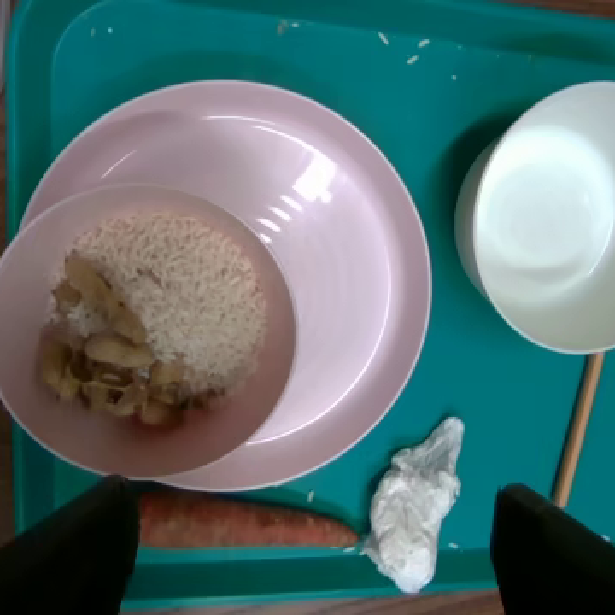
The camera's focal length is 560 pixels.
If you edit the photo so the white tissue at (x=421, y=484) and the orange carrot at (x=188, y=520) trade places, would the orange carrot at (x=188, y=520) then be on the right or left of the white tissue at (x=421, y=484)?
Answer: right
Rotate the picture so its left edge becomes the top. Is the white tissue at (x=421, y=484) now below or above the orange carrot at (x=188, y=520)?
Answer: below
